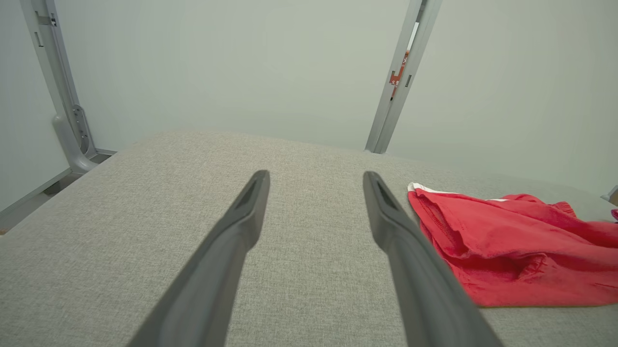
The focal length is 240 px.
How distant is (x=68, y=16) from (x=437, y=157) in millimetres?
1212

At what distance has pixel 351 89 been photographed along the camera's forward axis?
2.345 feet

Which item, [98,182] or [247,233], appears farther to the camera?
[98,182]

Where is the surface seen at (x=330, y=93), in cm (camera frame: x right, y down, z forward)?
(6.7, -22.1, 72.3)

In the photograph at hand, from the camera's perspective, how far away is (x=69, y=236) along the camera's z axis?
0.726 ft

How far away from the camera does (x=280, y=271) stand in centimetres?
22.1

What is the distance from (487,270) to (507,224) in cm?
6.0

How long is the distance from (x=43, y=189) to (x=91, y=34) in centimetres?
46.7

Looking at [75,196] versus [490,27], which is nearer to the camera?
[75,196]

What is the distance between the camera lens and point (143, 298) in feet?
0.607

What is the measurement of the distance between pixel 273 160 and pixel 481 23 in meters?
0.680

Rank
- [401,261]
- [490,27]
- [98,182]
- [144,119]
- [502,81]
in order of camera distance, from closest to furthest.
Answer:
[401,261], [98,182], [490,27], [502,81], [144,119]

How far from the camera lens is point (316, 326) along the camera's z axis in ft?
0.615

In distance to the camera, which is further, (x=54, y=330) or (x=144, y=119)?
(x=144, y=119)

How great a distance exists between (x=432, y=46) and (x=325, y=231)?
64.3 centimetres

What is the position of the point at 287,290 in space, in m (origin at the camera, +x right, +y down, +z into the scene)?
(-0.018, 0.110, 0.208)

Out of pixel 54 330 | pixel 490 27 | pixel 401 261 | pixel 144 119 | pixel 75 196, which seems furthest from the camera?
pixel 144 119

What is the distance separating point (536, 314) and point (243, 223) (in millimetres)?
313

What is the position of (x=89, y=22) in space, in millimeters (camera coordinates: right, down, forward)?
(-625, -409, 636)

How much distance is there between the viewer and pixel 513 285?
0.746 feet

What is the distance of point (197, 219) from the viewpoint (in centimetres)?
25.9

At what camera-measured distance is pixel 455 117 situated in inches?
29.27

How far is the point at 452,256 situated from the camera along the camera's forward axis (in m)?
0.243
